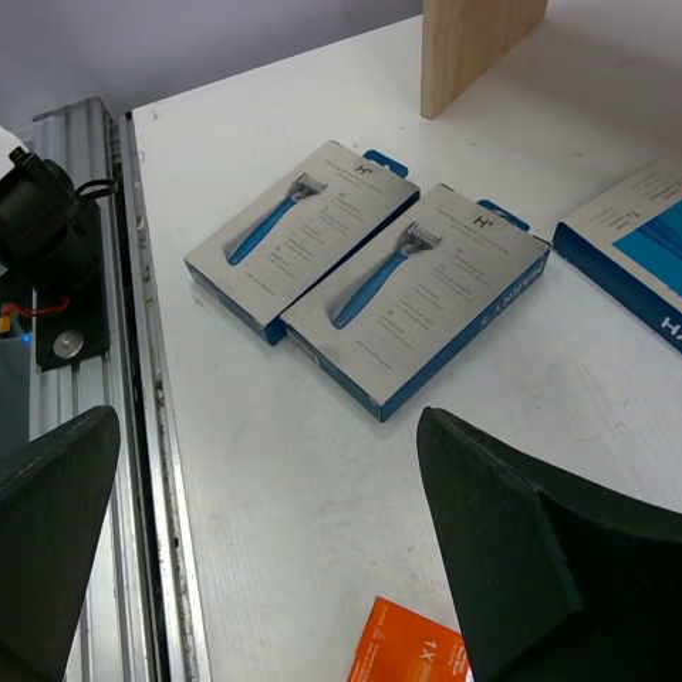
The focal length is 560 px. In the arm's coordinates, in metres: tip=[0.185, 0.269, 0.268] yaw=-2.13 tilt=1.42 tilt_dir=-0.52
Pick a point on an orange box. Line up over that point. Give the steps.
Orange box: at (405, 647)
Spot straight below the gripper: (347, 572)
Error right in the picture ~ 0.033 m
Error up in the picture ~ -0.047 m
Picture right, in the arm's axes = (cos(yaw), sin(yaw)) = (cos(-2.13), sin(-2.13)) = (-0.531, -0.848)
Picture up, in the arm's axes = (-sin(yaw), cos(yaw)) = (0.848, -0.531)
Move = error right * picture right + error up * picture up = 0.033 * (-0.531, -0.848) + (-0.047) * (0.848, -0.531) = (-0.057, -0.003) m
Goal = tip + move = (0.185, 0.269) + (-0.057, -0.003) = (0.128, 0.266) m
Distance to move = sqrt((-0.057)**2 + (-0.003)**2) = 0.057 m
Already lined up (within 0.02 m)? 0.057 >= 0.02, so no
